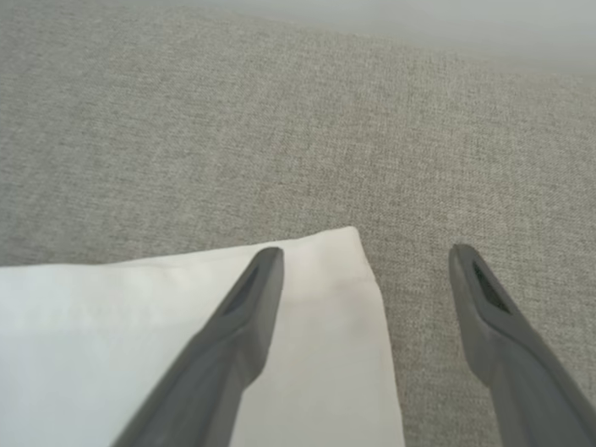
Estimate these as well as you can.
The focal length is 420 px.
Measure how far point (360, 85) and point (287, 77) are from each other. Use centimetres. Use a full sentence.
Measured in 3D, the distance from point (360, 85) to point (287, 77) is 3 centimetres.
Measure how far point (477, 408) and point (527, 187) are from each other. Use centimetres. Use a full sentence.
Measured in 3D, the distance from point (477, 408) to point (527, 187) is 7 centimetres.
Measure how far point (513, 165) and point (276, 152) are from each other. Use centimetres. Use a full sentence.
Measured in 3D, the distance from point (513, 165) to point (276, 152) is 8 centimetres.
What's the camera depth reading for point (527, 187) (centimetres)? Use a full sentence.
The range from the camera to point (527, 187) is 12 centimetres.
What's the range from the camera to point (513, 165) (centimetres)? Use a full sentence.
The distance between the lens and point (513, 165) is 13 centimetres.
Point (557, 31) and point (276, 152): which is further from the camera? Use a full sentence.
From the camera's viewpoint, the farther of point (557, 31) and point (276, 152) is point (557, 31).
